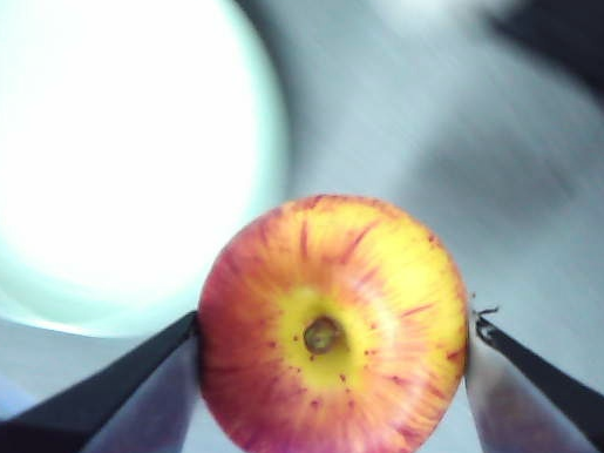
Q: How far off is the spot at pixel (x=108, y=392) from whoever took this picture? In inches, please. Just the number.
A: 3.8
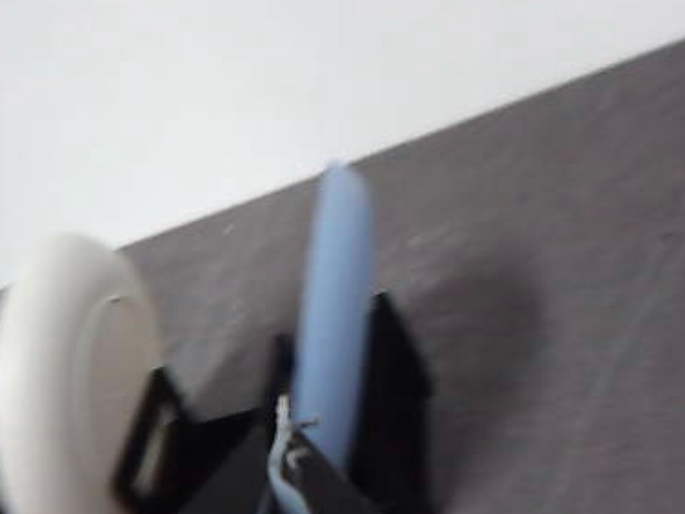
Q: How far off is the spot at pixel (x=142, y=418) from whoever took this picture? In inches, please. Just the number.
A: 19.8
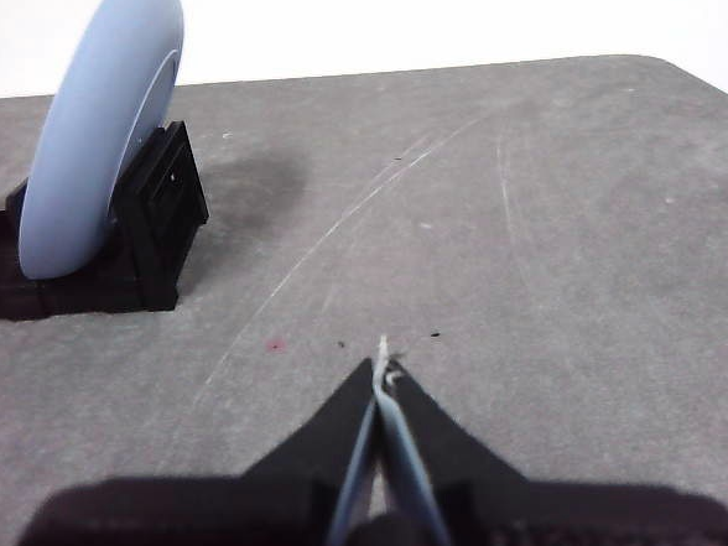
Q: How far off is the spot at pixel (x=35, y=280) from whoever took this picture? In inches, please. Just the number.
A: 13.1
